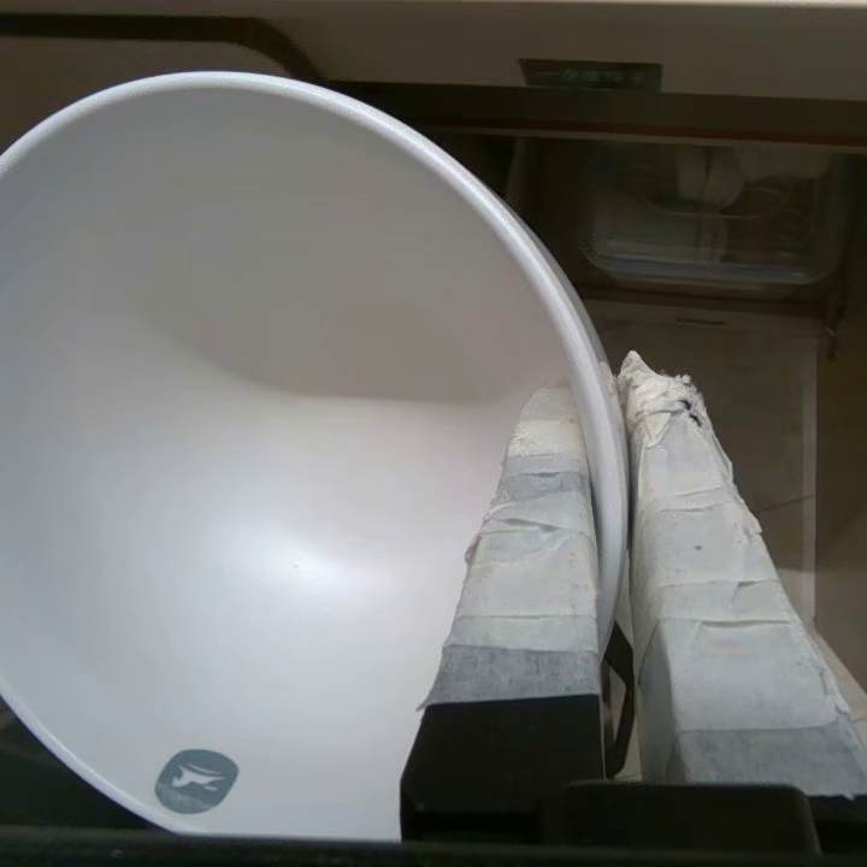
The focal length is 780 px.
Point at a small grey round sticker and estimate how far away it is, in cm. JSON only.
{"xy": [194, 784], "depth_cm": 13.4}
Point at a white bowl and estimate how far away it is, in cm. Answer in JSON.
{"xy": [247, 317], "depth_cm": 15.6}
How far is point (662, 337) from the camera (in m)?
1.180
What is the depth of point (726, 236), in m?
0.900
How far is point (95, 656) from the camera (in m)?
0.142
